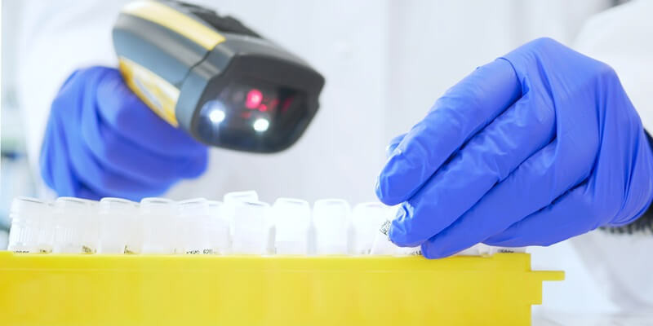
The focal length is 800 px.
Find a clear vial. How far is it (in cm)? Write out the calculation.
Position in the image: (291, 226)
Opposite edges: (290, 198), (292, 253)
Apparent span = √((292 - 290)² + (253 - 198)²) = 55 px
True span ≈ 1.9 cm
Depth = focal length · true span / apparent span = 800 · 1.9 / 55 = 27.6 cm
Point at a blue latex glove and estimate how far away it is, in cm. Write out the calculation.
Position in the image: (112, 142)
Opposite edges: (50, 119), (202, 173)
Apparent span = √((202 - 50)² + (173 - 119)²) = 161 px
True span ≈ 8.0 cm
Depth = focal length · true span / apparent span = 800 · 8.0 / 161 = 39.8 cm
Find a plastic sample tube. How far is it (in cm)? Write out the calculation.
Position in the image: (159, 226)
Opposite edges: (155, 197), (162, 253)
Apparent span = √((162 - 155)² + (253 - 197)²) = 56 px
True span ≈ 1.9 cm
Depth = focal length · true span / apparent span = 800 · 1.9 / 56 = 27.1 cm
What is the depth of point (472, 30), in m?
0.419
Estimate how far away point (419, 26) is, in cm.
42.4
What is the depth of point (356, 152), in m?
0.421
